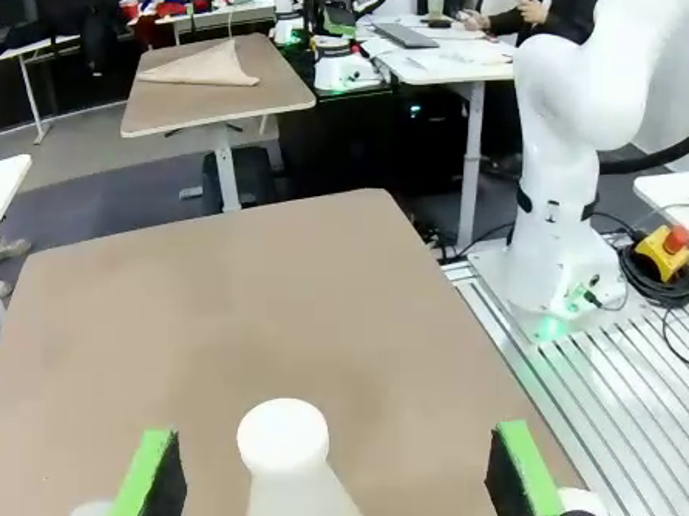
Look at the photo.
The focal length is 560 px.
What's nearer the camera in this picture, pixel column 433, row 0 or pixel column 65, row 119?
It looks like pixel column 433, row 0 is nearer.
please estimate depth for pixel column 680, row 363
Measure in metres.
Approximately 0.72 m.
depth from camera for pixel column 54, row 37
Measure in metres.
It's 3.48 m away.
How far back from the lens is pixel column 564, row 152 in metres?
About 0.70 m from the camera.
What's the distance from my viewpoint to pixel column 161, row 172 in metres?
It's 3.16 m away.
